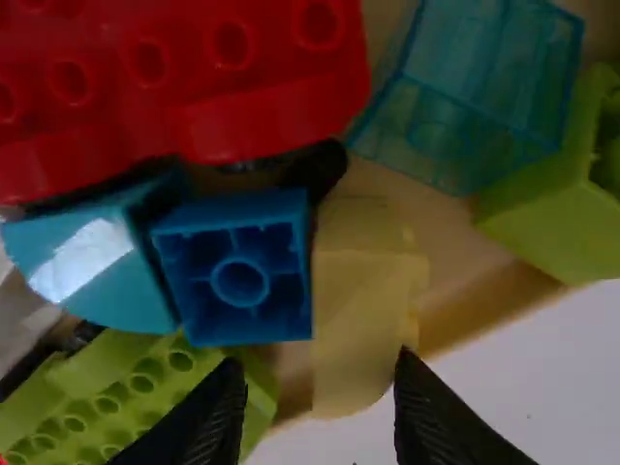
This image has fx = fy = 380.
The blue brick @ (234, 270) has a depth from the camera of eight centimetres.
The range from the camera to pixel (190, 146) is seven centimetres.
The camera is separated from the pale yellow block @ (358, 301) by eight centimetres.
Pixel (158, 236) is at a depth of eight centimetres.
Between pixel (43, 106) and pixel (343, 200), the object deeper in the scene is pixel (343, 200).
